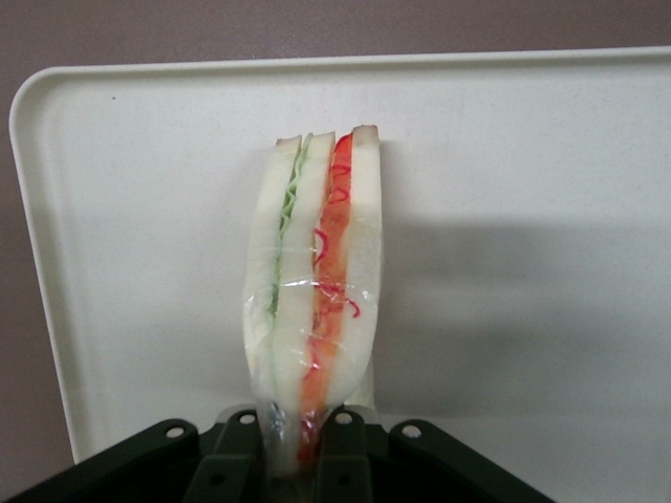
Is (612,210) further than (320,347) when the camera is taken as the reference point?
Yes

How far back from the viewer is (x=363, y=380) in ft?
0.470

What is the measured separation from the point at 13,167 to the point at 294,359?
22.1cm

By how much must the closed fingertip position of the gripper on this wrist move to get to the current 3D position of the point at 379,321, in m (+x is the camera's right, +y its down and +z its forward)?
(0.035, -0.017, 0.062)

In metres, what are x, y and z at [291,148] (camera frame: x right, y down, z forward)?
(-0.019, -0.045, 0.168)

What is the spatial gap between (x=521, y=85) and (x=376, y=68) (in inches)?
2.69

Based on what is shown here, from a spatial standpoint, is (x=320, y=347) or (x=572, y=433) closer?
(x=320, y=347)

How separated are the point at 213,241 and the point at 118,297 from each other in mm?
71

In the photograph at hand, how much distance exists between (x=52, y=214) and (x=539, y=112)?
267 mm

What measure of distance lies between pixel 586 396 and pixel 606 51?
17.4 cm

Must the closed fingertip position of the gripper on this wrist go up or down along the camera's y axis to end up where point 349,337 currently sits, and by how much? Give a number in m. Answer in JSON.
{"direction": "up", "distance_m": 0.028}

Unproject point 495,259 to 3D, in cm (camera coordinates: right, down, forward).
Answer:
(8.1, 0.1, 21.0)

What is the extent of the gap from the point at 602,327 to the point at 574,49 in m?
0.138

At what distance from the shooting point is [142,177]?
0.728 ft

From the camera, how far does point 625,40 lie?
181 millimetres

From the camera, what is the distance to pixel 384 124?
0.658ft

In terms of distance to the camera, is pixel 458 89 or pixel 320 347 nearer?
pixel 320 347

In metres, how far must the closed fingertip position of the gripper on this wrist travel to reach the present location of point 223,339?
0.094

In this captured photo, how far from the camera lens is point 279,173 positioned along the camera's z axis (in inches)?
6.21

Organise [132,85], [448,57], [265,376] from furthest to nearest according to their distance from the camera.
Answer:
[132,85] → [448,57] → [265,376]

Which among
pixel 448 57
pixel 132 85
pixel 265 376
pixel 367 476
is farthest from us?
pixel 132 85

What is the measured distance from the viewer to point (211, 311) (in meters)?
0.237

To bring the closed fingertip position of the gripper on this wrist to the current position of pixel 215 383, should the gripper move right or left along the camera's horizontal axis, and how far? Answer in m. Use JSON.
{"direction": "left", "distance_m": 0.063}

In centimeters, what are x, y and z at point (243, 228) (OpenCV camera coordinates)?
(-5.2, -1.5, 22.2)

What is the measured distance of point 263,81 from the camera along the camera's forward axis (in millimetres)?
202

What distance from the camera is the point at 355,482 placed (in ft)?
0.279

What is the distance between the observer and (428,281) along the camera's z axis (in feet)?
0.712
